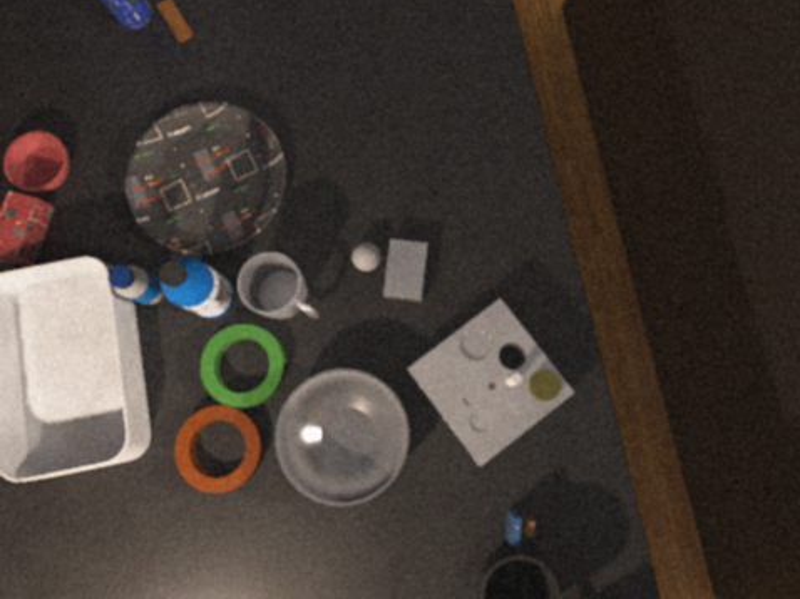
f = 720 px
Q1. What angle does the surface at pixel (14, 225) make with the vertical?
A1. about 90 degrees

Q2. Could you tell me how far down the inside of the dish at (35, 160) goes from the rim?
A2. about 2.8 cm

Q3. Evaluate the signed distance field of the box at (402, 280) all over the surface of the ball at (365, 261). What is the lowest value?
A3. about 1.1 cm

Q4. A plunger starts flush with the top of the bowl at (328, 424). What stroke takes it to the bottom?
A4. about 6.1 cm

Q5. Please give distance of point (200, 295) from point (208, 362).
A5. about 12.6 cm

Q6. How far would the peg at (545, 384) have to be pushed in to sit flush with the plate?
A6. about 1.7 cm

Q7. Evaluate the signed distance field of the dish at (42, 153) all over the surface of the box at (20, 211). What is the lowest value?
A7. about 1.0 cm

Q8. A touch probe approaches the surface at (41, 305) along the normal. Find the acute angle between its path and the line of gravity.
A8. about 0 degrees

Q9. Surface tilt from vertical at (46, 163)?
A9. about 90 degrees

